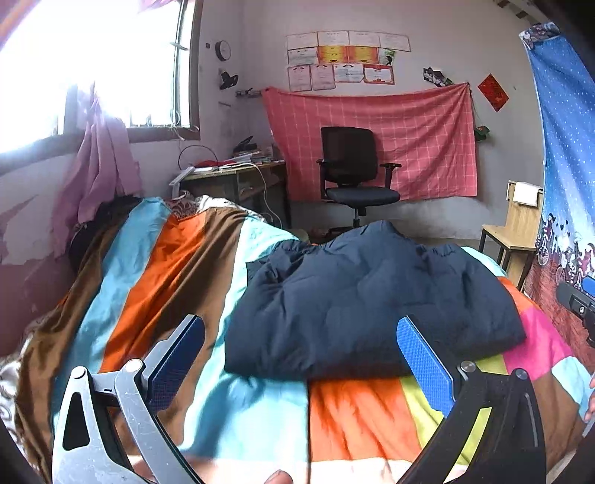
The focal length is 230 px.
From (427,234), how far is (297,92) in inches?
68.81

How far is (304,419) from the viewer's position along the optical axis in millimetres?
254

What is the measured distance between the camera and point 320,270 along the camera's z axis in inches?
14.02

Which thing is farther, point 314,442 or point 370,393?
point 370,393

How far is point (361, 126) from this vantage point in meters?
1.62

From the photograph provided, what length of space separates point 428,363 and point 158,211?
82.2cm

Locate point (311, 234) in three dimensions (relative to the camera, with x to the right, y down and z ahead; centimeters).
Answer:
(11.7, -15.3, 211.4)

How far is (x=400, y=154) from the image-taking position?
166.2 cm

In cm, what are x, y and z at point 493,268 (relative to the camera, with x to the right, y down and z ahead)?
(58.7, 5.3, 49.7)

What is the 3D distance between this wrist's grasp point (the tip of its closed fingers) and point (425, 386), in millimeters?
82

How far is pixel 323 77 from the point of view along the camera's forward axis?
1.53 m

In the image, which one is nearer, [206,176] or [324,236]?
[206,176]

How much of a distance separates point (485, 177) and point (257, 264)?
227.4cm

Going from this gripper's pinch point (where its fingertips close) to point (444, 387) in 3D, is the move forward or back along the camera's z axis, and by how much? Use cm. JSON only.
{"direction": "back", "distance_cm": 7.2}

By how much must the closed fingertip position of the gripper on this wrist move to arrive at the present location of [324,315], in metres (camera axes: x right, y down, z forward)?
(0.036, 0.054, 0.172)

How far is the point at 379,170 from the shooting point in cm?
169.6

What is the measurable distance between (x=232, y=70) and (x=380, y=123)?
4.294 feet

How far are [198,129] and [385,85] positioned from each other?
1.54 meters

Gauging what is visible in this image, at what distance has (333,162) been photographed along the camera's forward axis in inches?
63.38

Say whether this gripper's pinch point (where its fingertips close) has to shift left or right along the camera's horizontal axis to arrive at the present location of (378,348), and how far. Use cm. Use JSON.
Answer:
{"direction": "right", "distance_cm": 10.2}

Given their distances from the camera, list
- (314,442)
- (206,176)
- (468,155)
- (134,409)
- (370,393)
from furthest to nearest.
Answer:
1. (468,155)
2. (206,176)
3. (370,393)
4. (314,442)
5. (134,409)

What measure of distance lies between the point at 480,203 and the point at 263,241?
7.095 feet

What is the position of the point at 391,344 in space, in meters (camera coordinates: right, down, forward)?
(0.119, 0.120, 0.259)

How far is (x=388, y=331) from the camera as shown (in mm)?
264

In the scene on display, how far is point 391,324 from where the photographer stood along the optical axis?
26.7 centimetres

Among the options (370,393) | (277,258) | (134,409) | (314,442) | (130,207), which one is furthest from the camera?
(130,207)

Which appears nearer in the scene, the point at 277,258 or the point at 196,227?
the point at 277,258
